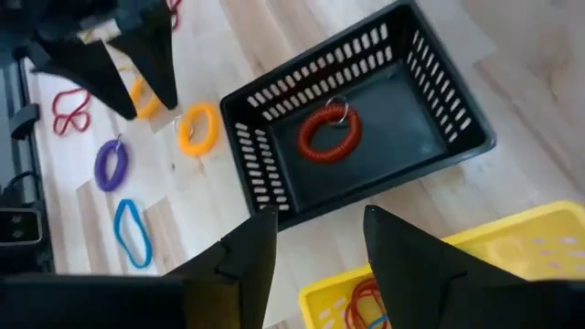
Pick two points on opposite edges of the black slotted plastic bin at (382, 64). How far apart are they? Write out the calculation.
Actual size ≈ 15.5 cm
Edges: (242, 185), (455, 68)
Size in pixels = √((455 − 242)² + (185 − 68)²) = 243 px
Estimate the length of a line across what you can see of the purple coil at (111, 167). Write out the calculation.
Actual size ≈ 5.9 cm
Edges: (111, 140), (111, 190)
Size in pixels = 190 − 140 = 50 px
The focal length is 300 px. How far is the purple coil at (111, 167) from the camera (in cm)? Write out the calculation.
Distance = focal length × actual size ÷ size in pixels = 300 × 5.9 ÷ 50 = 35.4 cm
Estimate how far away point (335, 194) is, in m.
0.239
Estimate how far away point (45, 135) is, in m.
0.401
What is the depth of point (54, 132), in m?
0.393
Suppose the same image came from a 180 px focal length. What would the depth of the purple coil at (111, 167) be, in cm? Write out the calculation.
Distance = focal length × actual size ÷ size in pixels = 180 × 5.9 ÷ 50 = 21.2 cm
